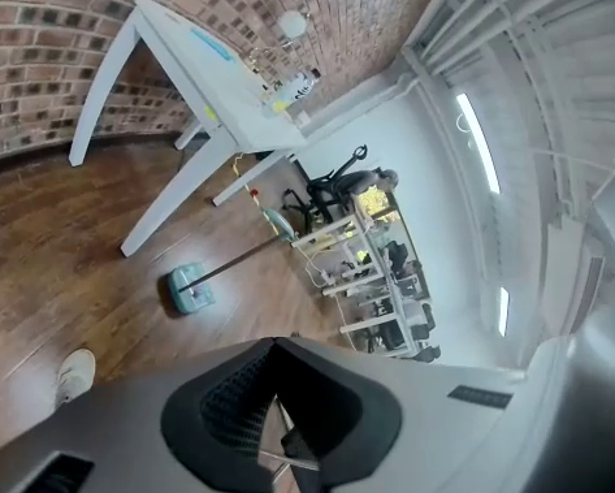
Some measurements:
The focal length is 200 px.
The dustpan at pixel (185, 289) is how far from the camera? I need it in m. Answer: Roughly 0.74 meters from the viewpoint.
what is distance of the tabletop at pixel (207, 65) to the camera
I need it in m. Answer: 0.34 meters, roughly.
Looking at this photo, what's the depth of the spot at (341, 81)? I need it in m. Answer: The spot at (341, 81) sits about 2.23 meters away.
Is the distance from the camera to the spot at (245, 299) smaller than the distance from the camera to the spot at (297, 113)? Answer yes or no. Answer: yes
Give the depth of the spot at (267, 273) relative to the camera. I need it in m. Answer: 1.53 meters, roughly.
